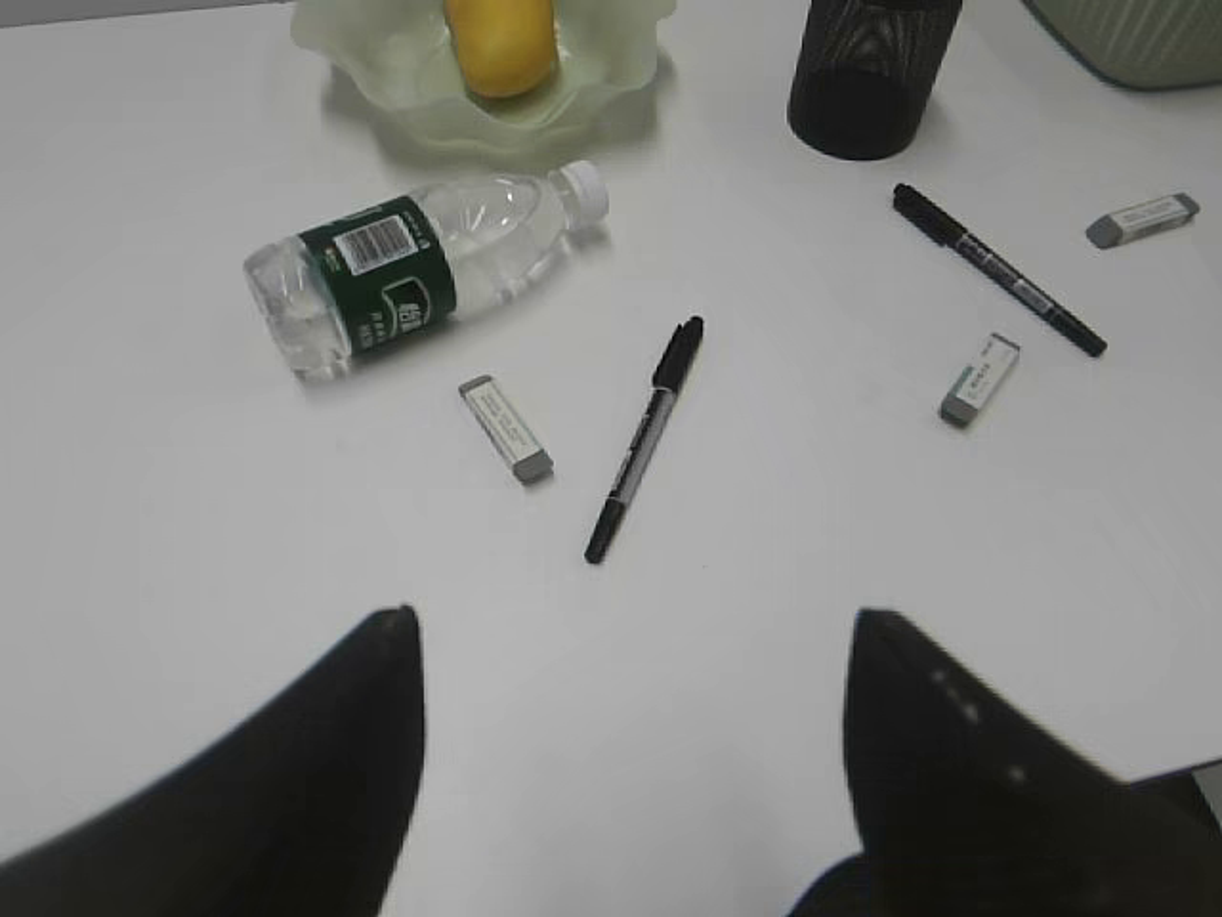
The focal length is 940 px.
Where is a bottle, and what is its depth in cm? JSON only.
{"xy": [350, 285], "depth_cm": 40.8}
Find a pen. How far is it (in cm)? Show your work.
Pixel: (909, 201)
Opposite edges: (894, 191), (1103, 352)
Size in pixels = √((1103 - 894)² + (352 - 191)²) = 264 px
Actual size ≈ 13.6 cm
Depth = focal length · actual size / size in pixels = 940 · 13.6 / 264 = 48.4 cm
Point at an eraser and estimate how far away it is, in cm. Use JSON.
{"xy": [482, 392], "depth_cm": 42.7}
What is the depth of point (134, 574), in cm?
38.1
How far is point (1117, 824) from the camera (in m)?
0.073
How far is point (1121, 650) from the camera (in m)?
0.375
